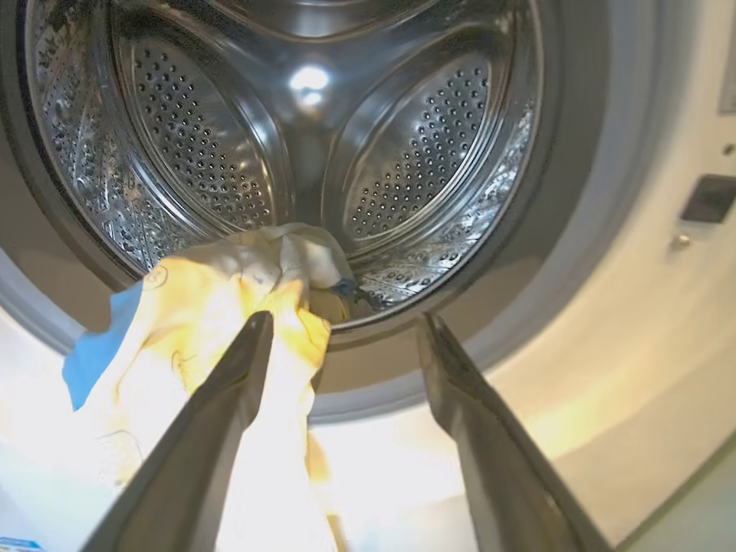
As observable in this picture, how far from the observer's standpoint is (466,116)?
0.501 m

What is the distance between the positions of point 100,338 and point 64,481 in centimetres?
13.1

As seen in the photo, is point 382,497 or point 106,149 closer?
point 382,497

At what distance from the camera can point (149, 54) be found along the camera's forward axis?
439mm

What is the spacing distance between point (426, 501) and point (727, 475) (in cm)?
22.8

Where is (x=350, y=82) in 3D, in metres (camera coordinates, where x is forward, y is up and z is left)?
(0.471, 0.245, 0.022)

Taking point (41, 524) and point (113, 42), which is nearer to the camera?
point (41, 524)

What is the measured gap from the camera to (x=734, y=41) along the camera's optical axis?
140mm

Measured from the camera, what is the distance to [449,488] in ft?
0.889

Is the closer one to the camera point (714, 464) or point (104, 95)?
point (714, 464)

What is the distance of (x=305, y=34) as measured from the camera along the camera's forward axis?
1.454 feet

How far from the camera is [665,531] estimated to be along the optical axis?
0.336 meters

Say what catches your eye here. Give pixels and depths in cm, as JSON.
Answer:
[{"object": "clothes", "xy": [215, 307], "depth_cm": 26.2}]

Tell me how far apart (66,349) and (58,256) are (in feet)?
0.186

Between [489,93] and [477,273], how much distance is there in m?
0.337

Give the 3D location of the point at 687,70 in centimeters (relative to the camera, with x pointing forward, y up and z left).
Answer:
(14.6, 8.0, -12.4)

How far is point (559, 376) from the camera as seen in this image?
237 millimetres

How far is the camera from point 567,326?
21.6 centimetres
